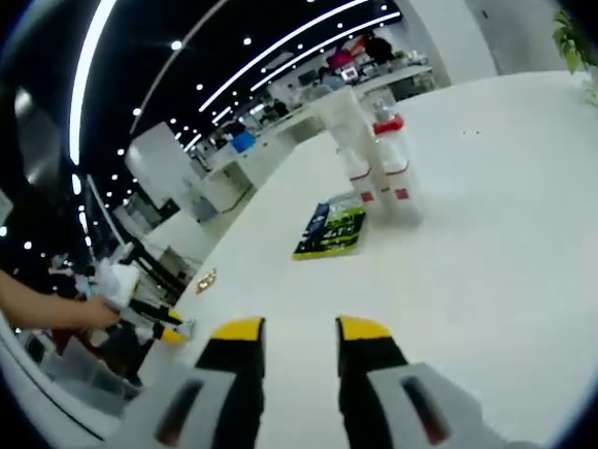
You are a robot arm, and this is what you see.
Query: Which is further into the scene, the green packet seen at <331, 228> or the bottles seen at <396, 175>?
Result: green packet
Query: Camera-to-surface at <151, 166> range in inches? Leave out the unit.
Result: 139.9
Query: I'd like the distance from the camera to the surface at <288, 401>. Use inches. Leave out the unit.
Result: 6.3
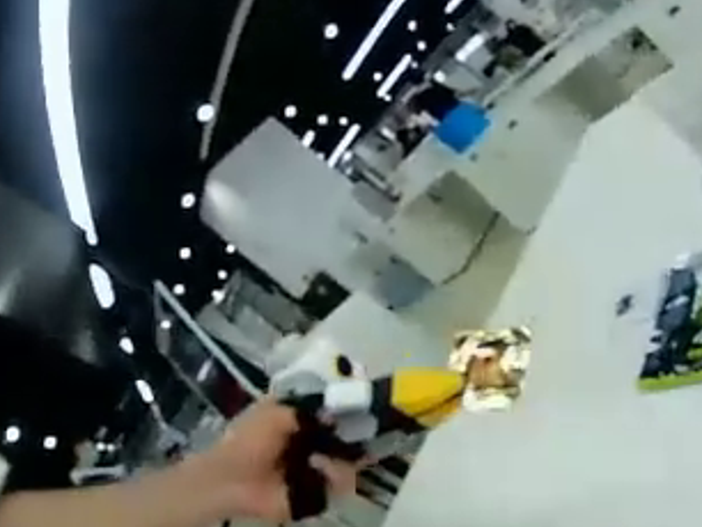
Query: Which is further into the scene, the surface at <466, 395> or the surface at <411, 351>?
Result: surface at <411, 351>
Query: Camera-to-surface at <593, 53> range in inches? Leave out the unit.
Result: 81.9
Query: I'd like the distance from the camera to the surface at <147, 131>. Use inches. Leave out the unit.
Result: 139.5
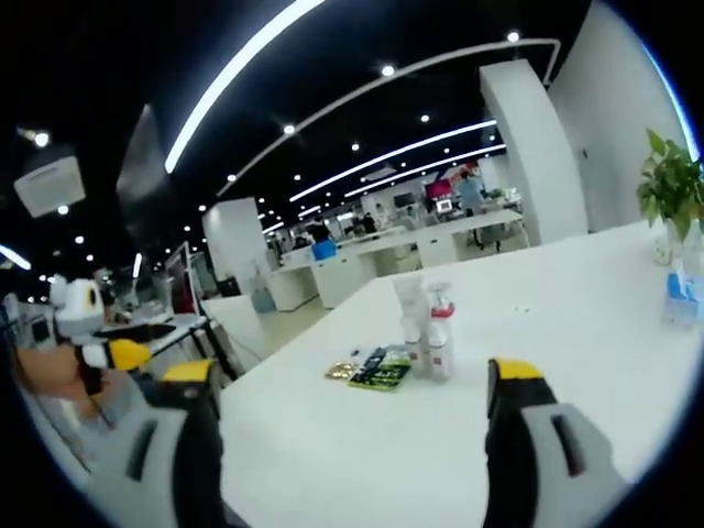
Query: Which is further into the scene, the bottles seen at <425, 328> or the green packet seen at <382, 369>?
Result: green packet
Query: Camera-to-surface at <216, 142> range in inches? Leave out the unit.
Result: 97.4
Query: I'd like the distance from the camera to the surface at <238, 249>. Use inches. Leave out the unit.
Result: 168.6
